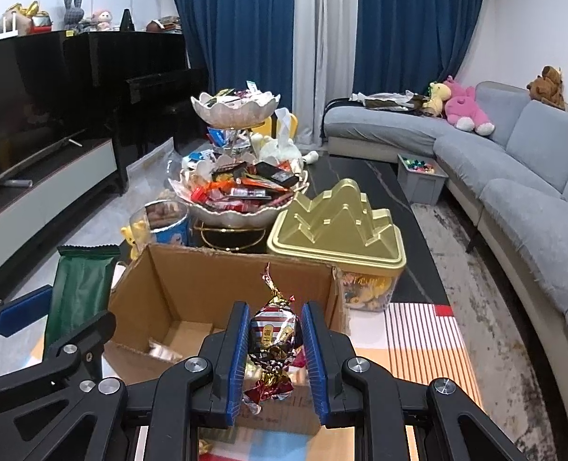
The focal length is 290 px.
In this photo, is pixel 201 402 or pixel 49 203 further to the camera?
pixel 49 203

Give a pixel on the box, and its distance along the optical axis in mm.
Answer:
[158,284], 361 mm

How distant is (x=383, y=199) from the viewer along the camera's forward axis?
789 mm

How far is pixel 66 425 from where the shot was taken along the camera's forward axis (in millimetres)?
43

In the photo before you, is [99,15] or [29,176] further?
[99,15]

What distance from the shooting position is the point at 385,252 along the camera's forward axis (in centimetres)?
39.8

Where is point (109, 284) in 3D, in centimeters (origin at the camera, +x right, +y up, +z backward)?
(-10.7, -3.3, -15.5)

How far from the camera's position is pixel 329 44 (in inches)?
85.28

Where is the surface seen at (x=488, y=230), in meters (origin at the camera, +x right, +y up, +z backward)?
(0.896, 0.001, -1.049)

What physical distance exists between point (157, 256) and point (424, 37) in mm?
2803

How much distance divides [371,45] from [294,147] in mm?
1996

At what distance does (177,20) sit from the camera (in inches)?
82.04

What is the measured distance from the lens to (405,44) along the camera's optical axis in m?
2.063

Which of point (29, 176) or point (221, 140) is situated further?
point (29, 176)

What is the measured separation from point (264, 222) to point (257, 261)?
0.204 m

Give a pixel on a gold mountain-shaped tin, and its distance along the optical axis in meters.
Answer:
(343, 227), 0.400 meters

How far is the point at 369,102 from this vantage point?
187.8cm

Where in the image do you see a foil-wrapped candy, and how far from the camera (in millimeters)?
(272, 340), 107 millimeters

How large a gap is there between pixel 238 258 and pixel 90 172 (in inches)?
58.89

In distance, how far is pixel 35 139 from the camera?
1.140 metres
